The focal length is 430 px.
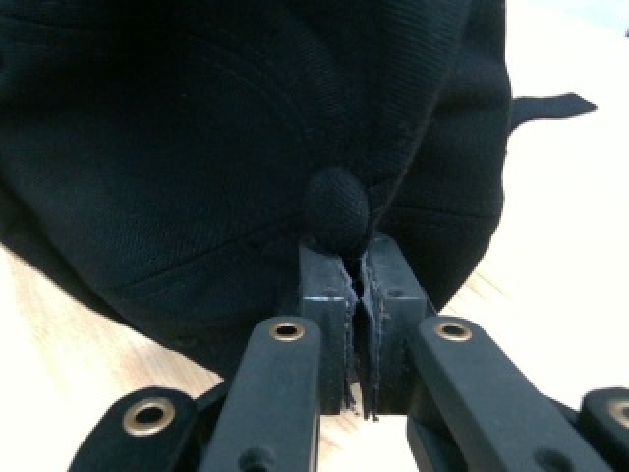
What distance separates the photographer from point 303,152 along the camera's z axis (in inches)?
3.86

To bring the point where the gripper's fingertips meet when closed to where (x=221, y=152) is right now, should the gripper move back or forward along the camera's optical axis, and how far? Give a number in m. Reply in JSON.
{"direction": "back", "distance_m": 0.019}

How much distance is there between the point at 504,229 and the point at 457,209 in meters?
0.147

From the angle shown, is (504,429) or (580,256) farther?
(580,256)

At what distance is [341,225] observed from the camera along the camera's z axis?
0.095 m

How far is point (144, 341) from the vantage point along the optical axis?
0.647ft

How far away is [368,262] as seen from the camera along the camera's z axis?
0.309 ft

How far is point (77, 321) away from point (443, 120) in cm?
19.0

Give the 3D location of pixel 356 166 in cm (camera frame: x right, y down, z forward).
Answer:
(0.9, -1.5, 9.4)

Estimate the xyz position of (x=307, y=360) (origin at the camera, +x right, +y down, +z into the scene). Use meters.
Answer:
(-0.001, 0.019, 0.064)

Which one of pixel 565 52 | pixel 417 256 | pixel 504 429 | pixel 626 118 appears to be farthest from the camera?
pixel 565 52

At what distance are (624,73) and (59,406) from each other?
473mm

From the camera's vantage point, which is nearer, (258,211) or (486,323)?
(258,211)

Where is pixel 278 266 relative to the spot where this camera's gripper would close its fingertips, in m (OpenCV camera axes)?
(-0.016, 0.002, 0.003)

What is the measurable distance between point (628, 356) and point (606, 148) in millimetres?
167

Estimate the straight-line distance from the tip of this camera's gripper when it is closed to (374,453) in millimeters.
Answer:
98

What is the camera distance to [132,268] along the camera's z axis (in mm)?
96

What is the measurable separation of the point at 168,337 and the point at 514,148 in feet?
0.877

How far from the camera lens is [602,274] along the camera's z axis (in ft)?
0.748

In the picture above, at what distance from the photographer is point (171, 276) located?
0.097 m

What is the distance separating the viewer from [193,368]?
0.189m

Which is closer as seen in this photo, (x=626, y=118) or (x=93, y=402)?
(x=93, y=402)

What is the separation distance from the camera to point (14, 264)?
224 mm

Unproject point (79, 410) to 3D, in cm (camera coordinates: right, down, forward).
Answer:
(-9.9, 7.3, 17.6)

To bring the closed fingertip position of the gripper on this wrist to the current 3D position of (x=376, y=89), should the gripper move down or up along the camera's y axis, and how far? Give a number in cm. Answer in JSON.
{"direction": "up", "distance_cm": 3.5}

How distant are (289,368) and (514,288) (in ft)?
0.629

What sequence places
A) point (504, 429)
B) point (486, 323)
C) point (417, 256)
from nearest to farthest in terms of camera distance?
1. point (504, 429)
2. point (417, 256)
3. point (486, 323)
